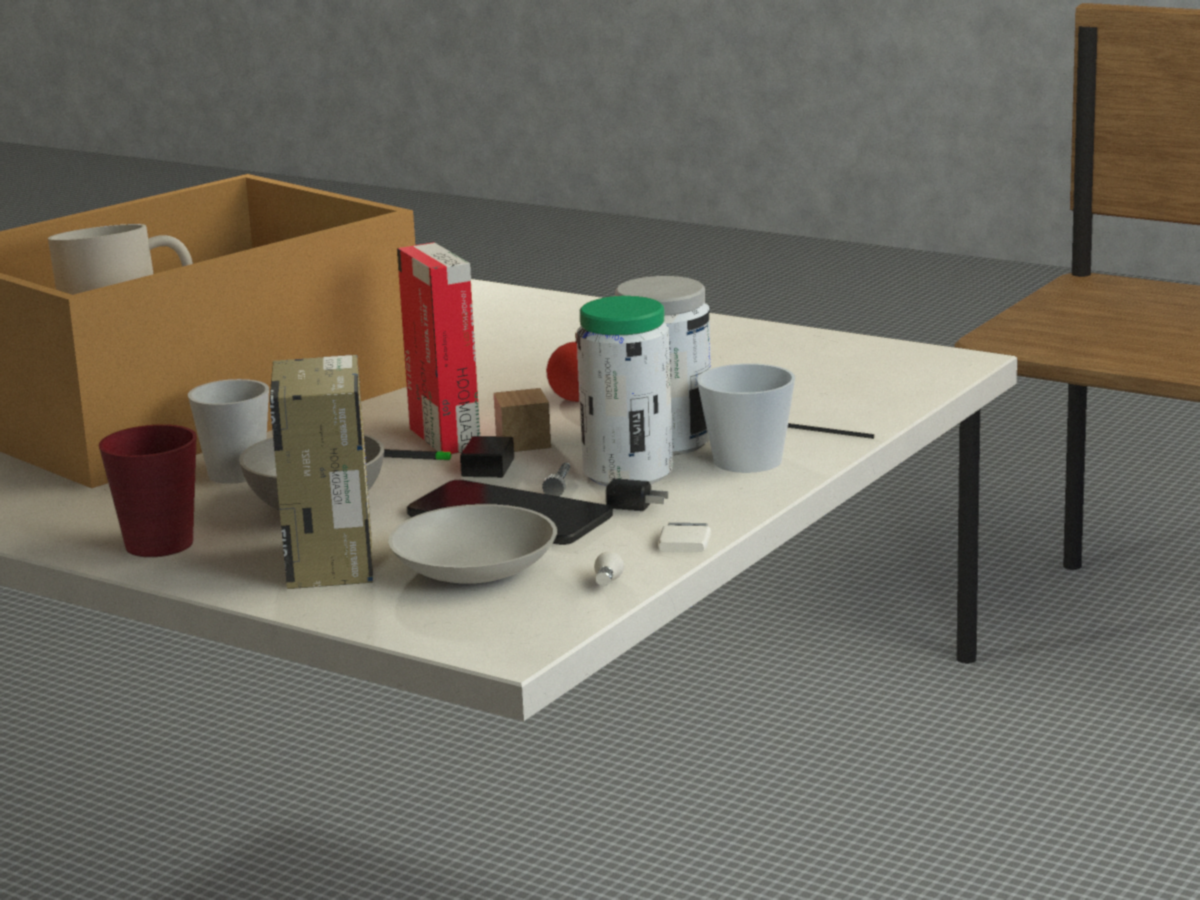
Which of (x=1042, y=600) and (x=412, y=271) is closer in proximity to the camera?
(x=412, y=271)

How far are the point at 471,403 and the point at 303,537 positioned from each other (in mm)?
322

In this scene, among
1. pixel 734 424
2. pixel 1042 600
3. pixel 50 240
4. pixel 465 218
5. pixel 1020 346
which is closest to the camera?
pixel 734 424

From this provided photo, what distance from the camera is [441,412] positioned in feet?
6.748

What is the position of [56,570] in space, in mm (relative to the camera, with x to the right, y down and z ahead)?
(-432, 96, 1861)

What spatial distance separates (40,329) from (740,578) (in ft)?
5.672

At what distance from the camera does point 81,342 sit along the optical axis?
1.989m

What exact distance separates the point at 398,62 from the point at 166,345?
404.5 centimetres

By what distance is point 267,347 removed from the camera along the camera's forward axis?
213.1 centimetres

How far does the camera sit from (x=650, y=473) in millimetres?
1972

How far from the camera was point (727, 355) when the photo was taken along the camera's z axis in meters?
2.315

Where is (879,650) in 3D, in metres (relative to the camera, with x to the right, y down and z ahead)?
(0.394, 0.283, 3.307)

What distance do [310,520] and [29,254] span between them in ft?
1.956

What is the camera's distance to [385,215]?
220.5 centimetres

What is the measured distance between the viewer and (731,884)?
2718 millimetres

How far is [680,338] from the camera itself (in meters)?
2.008

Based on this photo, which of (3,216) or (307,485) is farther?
(3,216)
